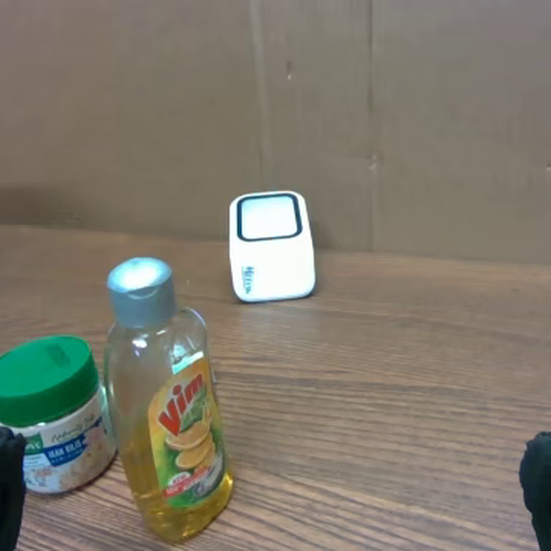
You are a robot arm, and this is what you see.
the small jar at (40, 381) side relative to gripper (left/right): Left
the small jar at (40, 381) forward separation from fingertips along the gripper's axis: 17.2 centimetres
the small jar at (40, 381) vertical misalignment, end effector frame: Down by 11.3 centimetres
